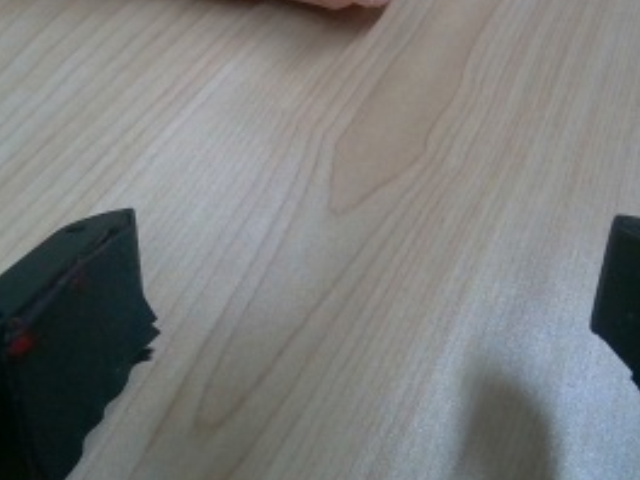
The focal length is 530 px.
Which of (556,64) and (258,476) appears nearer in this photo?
(258,476)

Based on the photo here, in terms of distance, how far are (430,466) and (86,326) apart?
0.07 m

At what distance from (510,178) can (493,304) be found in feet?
0.13

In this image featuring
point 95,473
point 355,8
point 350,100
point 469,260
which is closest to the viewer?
point 95,473

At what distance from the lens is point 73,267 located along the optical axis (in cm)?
7.3

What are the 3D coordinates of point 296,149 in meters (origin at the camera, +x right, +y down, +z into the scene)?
(-0.006, -0.025, 0.144)

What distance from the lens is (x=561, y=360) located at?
0.11 metres

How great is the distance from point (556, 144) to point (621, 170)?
19 mm

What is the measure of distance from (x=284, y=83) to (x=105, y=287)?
9.7 cm

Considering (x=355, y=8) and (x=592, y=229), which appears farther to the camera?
(x=355, y=8)

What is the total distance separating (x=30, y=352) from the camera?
0.06 metres

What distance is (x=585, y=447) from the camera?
0.10 m

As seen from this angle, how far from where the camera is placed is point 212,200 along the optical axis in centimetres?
13.3

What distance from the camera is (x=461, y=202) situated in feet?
0.45

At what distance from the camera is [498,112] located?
15.4cm

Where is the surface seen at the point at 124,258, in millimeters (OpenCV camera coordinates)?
(-32, 3, 87)

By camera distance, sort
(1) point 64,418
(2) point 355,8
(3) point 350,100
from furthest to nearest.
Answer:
(2) point 355,8
(3) point 350,100
(1) point 64,418

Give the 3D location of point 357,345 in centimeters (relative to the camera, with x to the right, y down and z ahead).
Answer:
(0.8, 2.3, 11.4)

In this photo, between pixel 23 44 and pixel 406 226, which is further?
pixel 23 44

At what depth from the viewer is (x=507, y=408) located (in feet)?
0.35

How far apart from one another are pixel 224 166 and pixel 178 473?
75 millimetres

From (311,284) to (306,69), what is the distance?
0.07m

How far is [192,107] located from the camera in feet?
0.49
